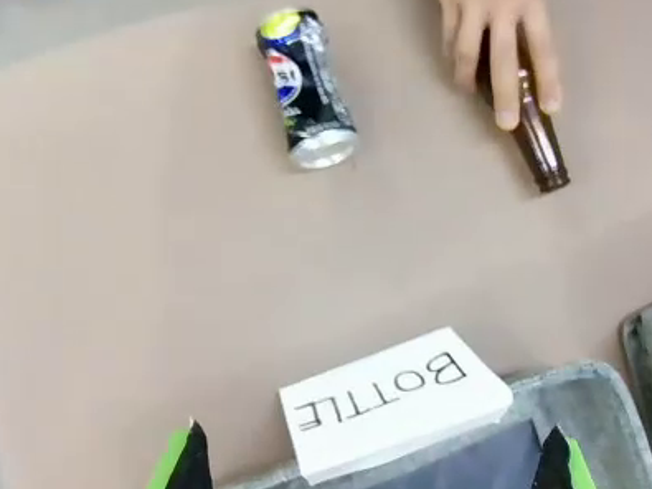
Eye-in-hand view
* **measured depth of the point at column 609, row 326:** 0.45 m
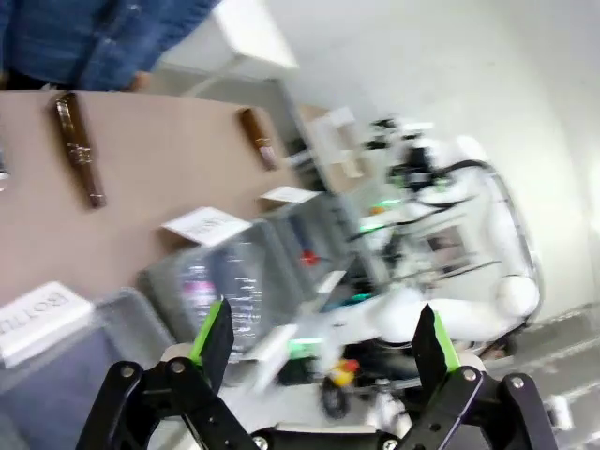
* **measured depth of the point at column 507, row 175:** 2.23 m
